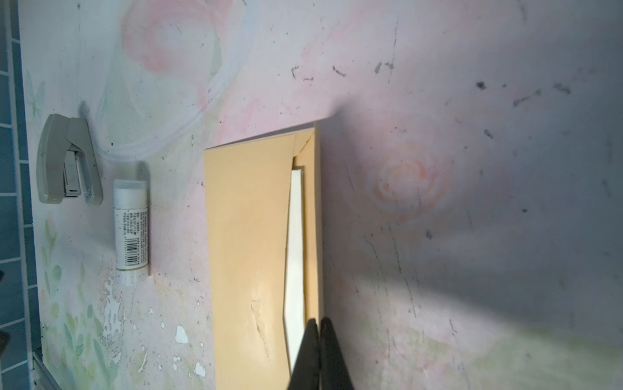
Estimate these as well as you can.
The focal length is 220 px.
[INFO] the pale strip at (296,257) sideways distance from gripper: Left: 0.011 metres.
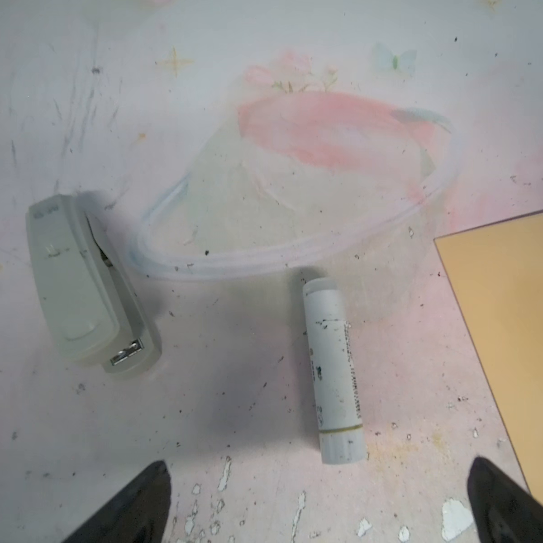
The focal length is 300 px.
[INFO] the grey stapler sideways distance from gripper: Left: 0.112 metres.
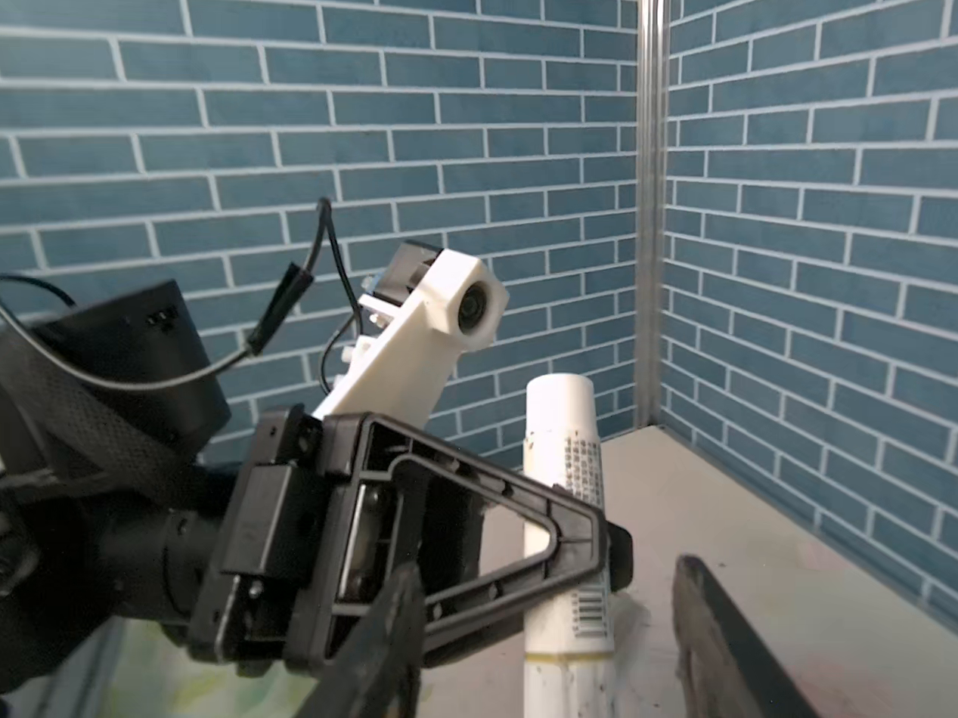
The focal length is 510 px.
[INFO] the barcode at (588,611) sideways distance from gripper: Right: 0.014 metres.
